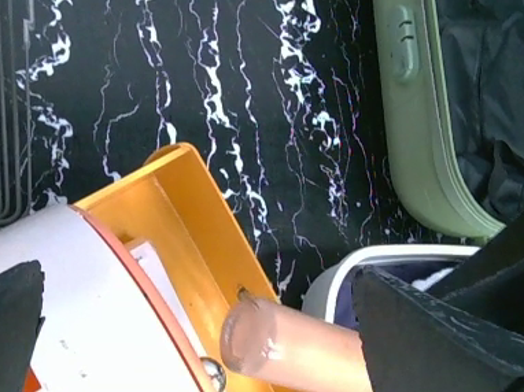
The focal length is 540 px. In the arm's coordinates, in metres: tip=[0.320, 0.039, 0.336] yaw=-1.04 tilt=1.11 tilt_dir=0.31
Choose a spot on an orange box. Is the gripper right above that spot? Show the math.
Orange box: at (170, 206)
Where the gripper would land: (114, 286)
Offset right in the image: about 0.075 m
Offset up in the image: about 0.065 m
Image right, in the arm's axes = (cos(yaw), sin(yaw)) = (cos(-1.04), sin(-1.04)) = (0.506, -0.862)
Image up, in the arm's axes = (-sin(yaw), cos(yaw)) = (0.862, 0.506)
Move = offset right * image right + offset up * image up = 0.075 * (0.506, -0.862) + 0.065 * (0.862, 0.506) = (0.094, -0.032) m
New position = tip + move = (0.320, 0.039) + (0.094, -0.032) = (0.414, 0.007) m
Distance to move = sqrt(0.094^2 + (-0.032)^2) = 0.099 m
Lined up (within 0.02 m)? 0.099 >= 0.02, so no
